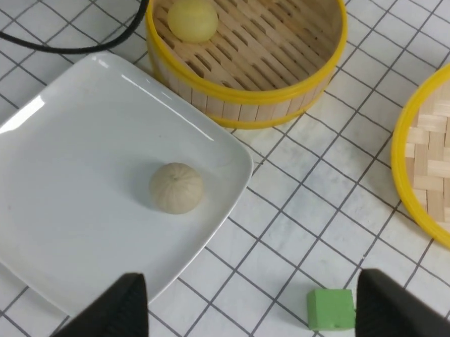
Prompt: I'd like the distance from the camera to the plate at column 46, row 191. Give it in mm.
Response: 463 mm

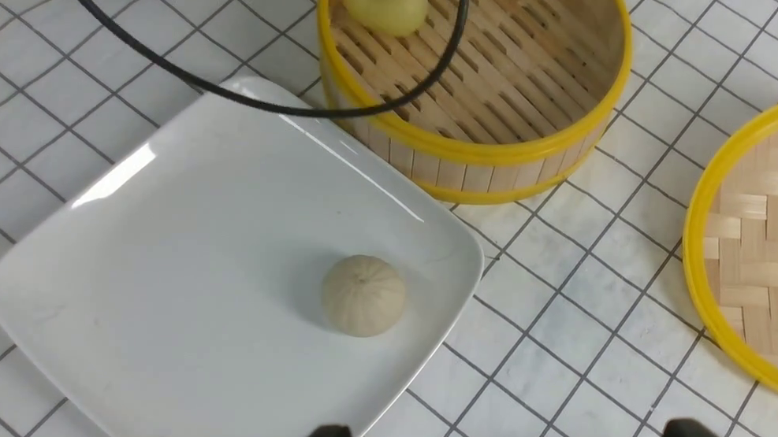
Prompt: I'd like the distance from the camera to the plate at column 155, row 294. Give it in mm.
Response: 457 mm

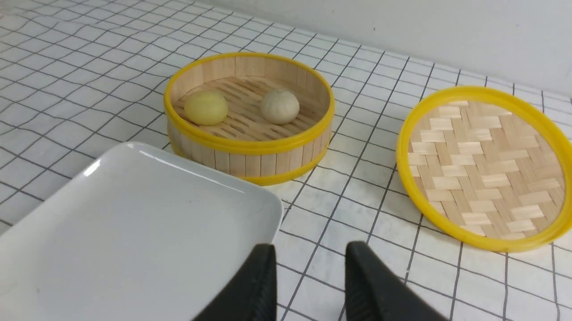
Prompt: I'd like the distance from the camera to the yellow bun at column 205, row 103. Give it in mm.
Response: 521 mm

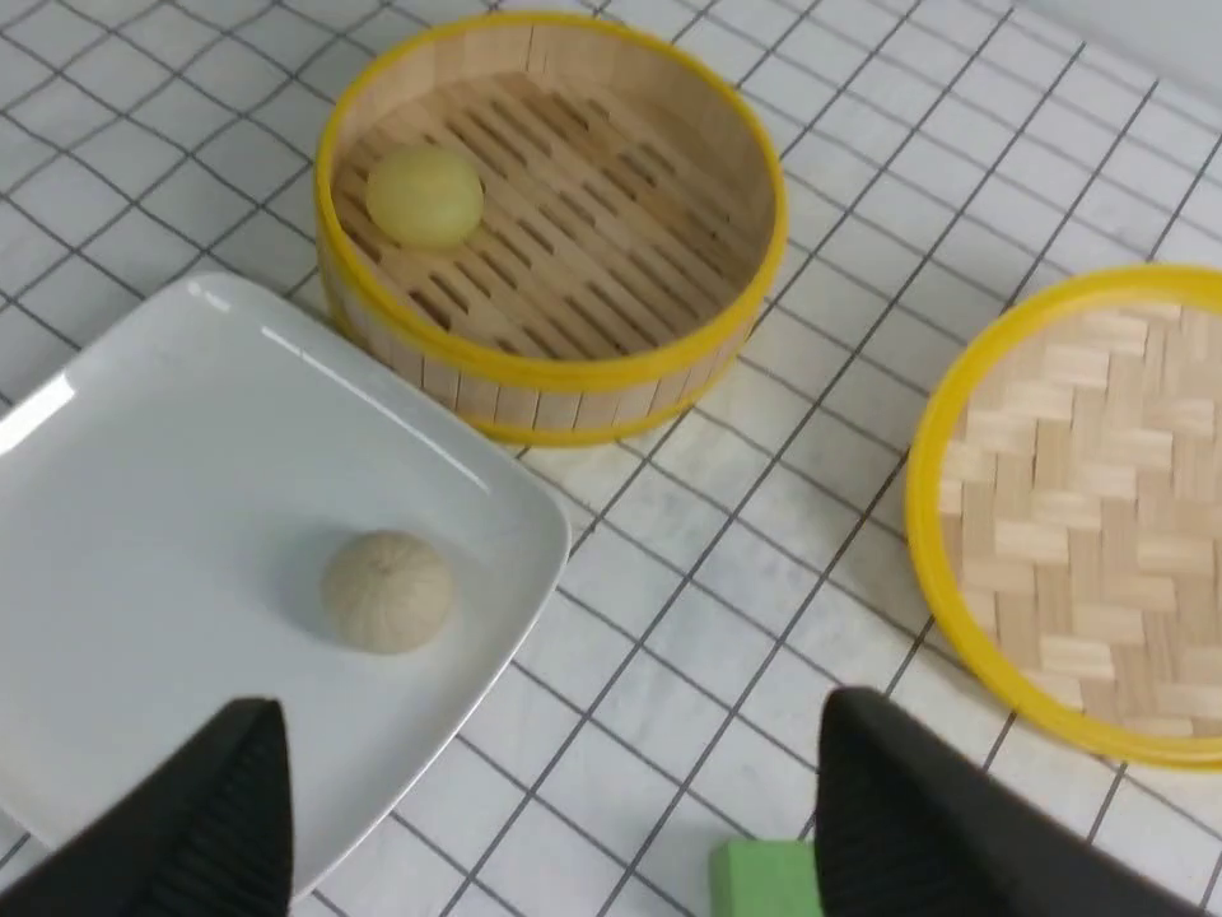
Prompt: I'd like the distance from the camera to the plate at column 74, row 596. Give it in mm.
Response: 487 mm

